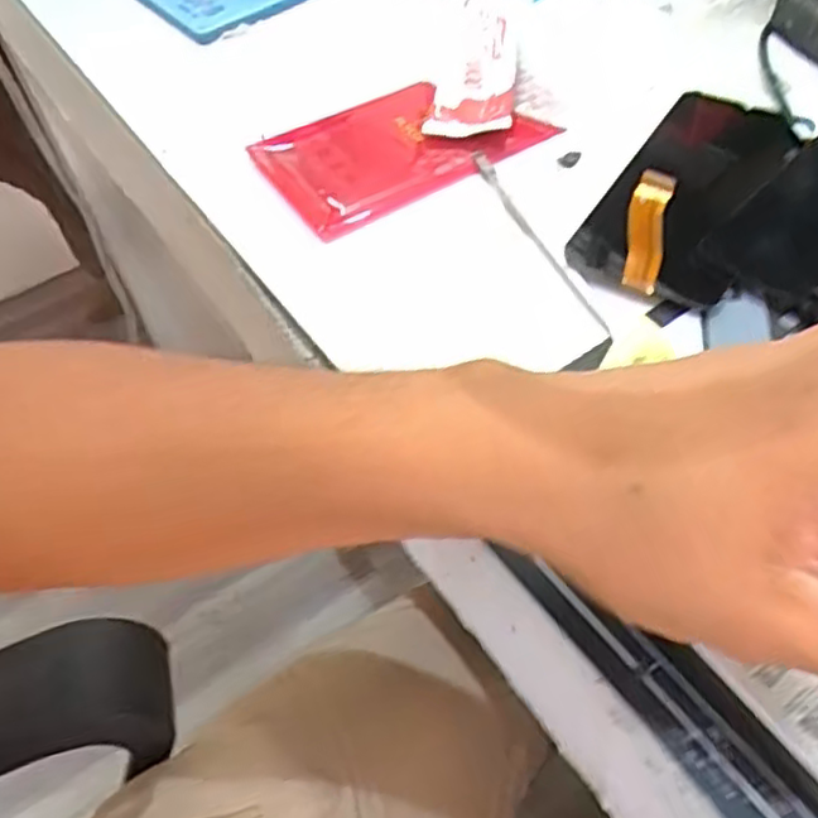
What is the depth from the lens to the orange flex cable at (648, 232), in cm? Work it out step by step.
Opposite edges: (657, 171), (635, 292)
Physical size across the view ~ 5.1 cm
Size in the image = sqrt((657 - 635)**2 + (292 - 171)**2) = 123 px
Focal length ~ 840 px
Depth = focal length * physical size / size in the image = 840 * 5.1 / 123 = 34.8 cm
